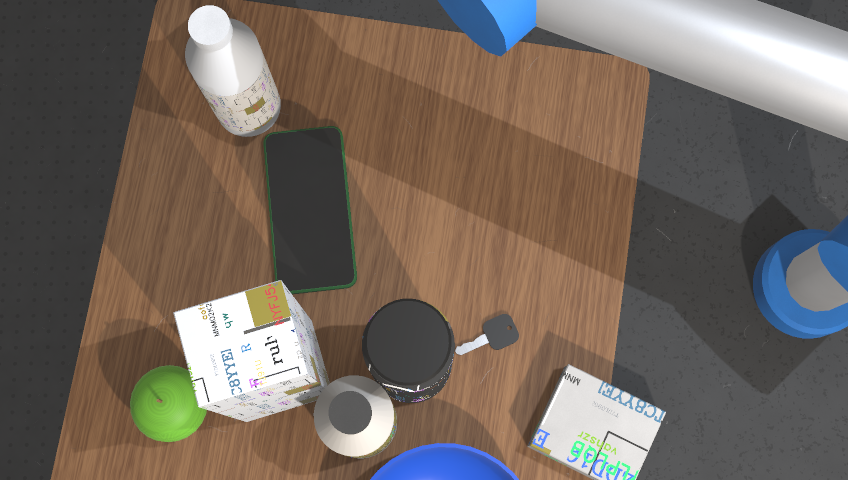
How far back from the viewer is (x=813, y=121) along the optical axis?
0.586m

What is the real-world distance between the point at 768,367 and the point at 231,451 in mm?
446

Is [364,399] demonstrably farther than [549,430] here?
No

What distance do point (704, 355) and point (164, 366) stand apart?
440 mm

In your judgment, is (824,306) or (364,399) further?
(824,306)

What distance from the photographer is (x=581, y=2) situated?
59.8 cm

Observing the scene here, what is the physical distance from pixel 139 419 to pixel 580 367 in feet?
1.168

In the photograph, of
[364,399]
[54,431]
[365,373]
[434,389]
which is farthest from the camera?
[54,431]

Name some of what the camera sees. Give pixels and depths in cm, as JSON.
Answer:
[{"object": "bottle", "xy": [231, 72], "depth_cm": 86.1}, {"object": "box", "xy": [596, 427], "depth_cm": 91.3}]

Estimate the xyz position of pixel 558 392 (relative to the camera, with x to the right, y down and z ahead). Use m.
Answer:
(0.107, 0.121, 0.918)

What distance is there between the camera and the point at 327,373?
95.3 centimetres

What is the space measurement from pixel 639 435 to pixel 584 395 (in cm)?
5.3

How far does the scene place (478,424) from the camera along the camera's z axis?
94.4 cm

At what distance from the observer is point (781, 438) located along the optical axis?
94.1 cm

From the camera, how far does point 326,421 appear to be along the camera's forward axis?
2.741 ft

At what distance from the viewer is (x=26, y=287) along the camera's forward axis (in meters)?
1.698

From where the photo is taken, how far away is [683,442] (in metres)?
0.941

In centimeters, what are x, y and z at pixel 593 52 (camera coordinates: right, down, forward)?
(14.8, -16.4, 100.9)
